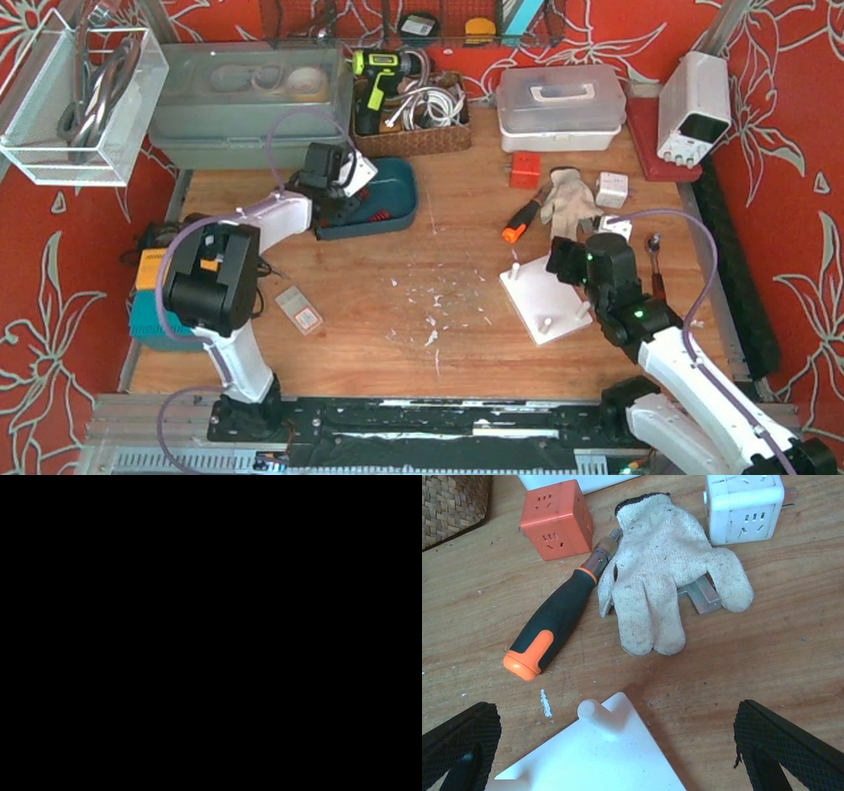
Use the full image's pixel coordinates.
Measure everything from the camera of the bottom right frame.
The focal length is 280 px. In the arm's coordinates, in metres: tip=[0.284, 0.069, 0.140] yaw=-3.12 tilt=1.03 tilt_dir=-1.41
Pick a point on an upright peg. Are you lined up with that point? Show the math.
Upright peg: pixel (593, 713)
Spot straight below the gripper: (656, 749)
Error right in the picture: about -0.027 m
Error up in the picture: about 0.014 m
Picture right, in the arm's axes = (cos(yaw), sin(yaw)) = (cos(-3.12), sin(-3.12)) = (-1.000, -0.022)
Picture up, in the arm's axes = (-sin(yaw), cos(yaw)) = (0.022, -1.000)
Move = error right * picture right + error up * picture up = -0.027 * (-1.000, -0.022) + 0.014 * (0.022, -1.000) = (0.027, -0.013) m
New position = tip + move = (0.284, 0.069) + (0.027, -0.013) = (0.311, 0.056) m
Distance to move = sqrt(0.027^2 + (-0.013)^2) = 0.030 m
Lined up (within 0.02 m)? 0.030 >= 0.02, so no
